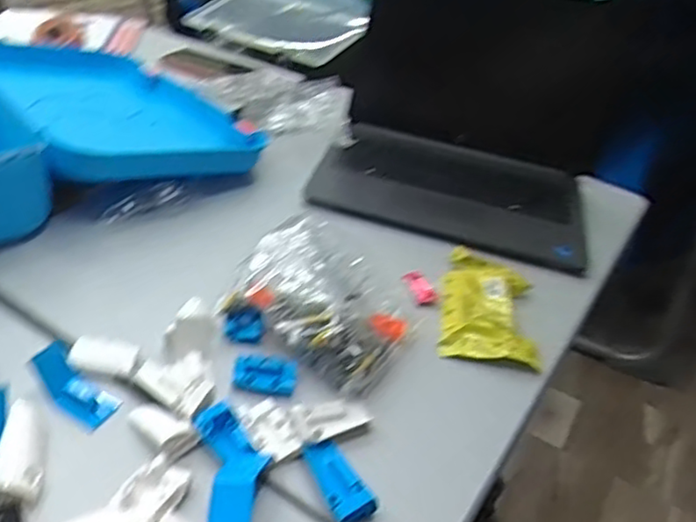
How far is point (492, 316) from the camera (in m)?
0.653
